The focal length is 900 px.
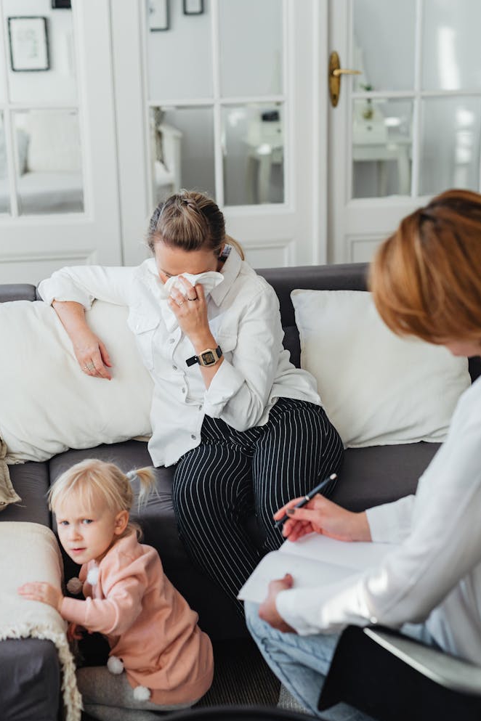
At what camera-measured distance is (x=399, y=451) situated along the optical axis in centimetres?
234

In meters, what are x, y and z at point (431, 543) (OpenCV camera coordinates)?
(0.25, 0.24, 1.16)

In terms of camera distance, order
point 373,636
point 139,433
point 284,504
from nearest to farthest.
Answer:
point 373,636, point 284,504, point 139,433

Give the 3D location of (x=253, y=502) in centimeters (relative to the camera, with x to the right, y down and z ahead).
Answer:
(3, 33, 211)

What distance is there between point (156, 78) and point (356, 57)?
2.40 feet

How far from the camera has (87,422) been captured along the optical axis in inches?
92.4

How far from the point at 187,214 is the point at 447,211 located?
3.43ft

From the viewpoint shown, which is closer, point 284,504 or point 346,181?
point 284,504

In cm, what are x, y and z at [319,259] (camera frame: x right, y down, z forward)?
(28, -36, 325)

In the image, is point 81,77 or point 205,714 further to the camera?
point 81,77

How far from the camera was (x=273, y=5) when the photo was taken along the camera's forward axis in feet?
10.2

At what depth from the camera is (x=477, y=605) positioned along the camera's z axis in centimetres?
127

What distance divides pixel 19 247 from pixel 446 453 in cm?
216

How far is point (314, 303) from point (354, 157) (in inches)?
40.5

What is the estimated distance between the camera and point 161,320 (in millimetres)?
2284

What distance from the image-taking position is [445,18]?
326 centimetres

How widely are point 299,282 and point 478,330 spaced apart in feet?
5.03

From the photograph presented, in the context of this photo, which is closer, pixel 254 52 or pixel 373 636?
pixel 373 636

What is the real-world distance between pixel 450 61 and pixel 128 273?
162 cm

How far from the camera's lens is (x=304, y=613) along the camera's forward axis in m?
1.31

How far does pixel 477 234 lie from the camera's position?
1130 mm

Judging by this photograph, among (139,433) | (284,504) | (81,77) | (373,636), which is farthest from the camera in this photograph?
(81,77)

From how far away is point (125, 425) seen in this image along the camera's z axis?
2.37 m
